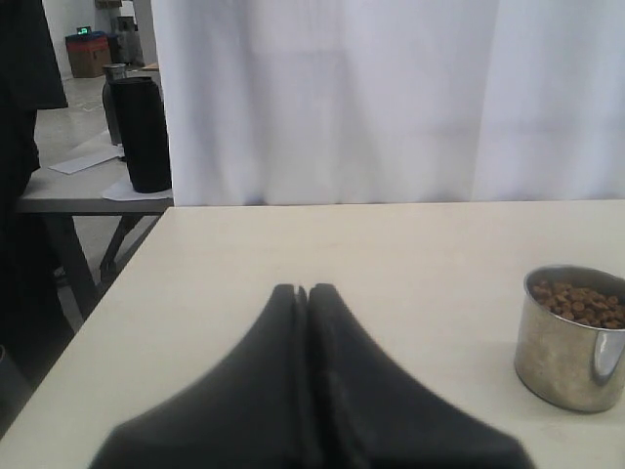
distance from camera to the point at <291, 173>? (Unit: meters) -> 0.692
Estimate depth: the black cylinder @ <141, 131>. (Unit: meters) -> 0.766
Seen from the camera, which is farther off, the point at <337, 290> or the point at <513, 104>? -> point at <513, 104>
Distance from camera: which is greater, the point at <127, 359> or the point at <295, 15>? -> point at <295, 15>
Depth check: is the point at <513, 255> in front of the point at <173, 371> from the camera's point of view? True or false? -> False.
